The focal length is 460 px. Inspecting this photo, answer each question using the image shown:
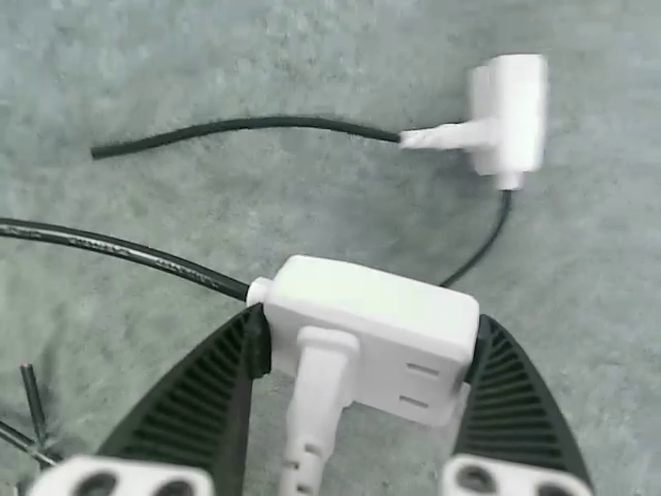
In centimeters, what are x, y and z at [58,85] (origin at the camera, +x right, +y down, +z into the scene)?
(-11.2, -6.5, 18.6)

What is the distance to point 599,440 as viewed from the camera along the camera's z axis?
0.830 ft

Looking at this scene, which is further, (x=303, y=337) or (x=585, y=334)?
(x=585, y=334)

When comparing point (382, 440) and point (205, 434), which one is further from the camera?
point (382, 440)

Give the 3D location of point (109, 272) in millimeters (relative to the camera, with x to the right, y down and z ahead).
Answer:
(-95, 10, 194)

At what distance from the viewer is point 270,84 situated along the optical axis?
0.675ft

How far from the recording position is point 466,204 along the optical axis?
23.0 centimetres

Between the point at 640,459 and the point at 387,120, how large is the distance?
0.23 metres

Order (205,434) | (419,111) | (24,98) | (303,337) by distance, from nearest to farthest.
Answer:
(205,434) → (303,337) → (24,98) → (419,111)

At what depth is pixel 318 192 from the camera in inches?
8.38

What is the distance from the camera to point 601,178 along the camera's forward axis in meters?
0.25

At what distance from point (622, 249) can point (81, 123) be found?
269 millimetres

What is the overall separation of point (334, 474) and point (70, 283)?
144mm

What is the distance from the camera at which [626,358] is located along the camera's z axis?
256mm

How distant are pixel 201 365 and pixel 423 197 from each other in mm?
149

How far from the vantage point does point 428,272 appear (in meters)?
0.23

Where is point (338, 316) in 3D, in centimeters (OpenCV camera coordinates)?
(0.0, 1.7, 11.6)

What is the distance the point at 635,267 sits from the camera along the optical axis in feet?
0.83

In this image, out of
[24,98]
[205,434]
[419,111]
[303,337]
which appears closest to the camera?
[205,434]

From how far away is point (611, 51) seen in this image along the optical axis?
0.24m

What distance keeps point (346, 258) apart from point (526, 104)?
11.0 cm

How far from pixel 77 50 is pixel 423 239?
6.64 inches

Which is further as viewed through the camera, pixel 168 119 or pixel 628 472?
pixel 628 472
